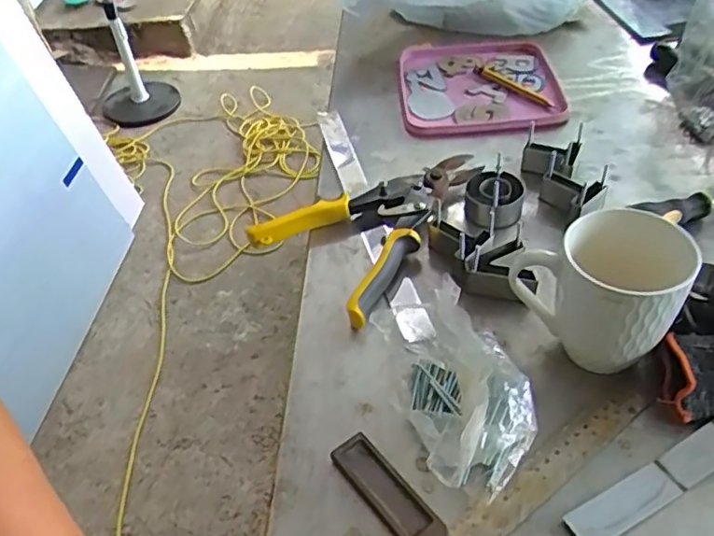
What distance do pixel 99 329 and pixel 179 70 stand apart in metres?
1.177

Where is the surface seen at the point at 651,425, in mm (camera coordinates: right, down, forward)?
(207, 110, 439)

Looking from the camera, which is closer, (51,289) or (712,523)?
(712,523)

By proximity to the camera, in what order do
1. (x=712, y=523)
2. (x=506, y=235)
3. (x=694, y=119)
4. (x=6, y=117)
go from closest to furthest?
1. (x=712, y=523)
2. (x=506, y=235)
3. (x=694, y=119)
4. (x=6, y=117)

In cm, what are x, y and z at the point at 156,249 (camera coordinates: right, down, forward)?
(-55.5, -5.0, 172.9)

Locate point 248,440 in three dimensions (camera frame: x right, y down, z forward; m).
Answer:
(-0.225, 0.359, 1.303)

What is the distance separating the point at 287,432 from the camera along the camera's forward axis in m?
0.458

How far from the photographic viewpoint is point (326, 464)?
0.437 metres

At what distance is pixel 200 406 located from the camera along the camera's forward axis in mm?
1390

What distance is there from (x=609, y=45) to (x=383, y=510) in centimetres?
76.7

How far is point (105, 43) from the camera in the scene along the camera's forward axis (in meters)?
2.381

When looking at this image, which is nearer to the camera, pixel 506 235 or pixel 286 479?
pixel 286 479

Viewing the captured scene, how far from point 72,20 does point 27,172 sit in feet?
4.010

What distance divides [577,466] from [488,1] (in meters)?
0.611

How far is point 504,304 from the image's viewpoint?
525 mm

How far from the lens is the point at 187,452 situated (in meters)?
1.301

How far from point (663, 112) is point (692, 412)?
1.453 feet

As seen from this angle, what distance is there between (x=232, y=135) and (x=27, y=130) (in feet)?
2.400

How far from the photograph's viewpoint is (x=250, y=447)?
50.73 inches

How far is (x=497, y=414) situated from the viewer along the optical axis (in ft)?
1.340

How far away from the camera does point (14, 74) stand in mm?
1435

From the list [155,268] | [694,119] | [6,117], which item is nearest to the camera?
[694,119]

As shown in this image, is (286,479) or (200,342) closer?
(286,479)
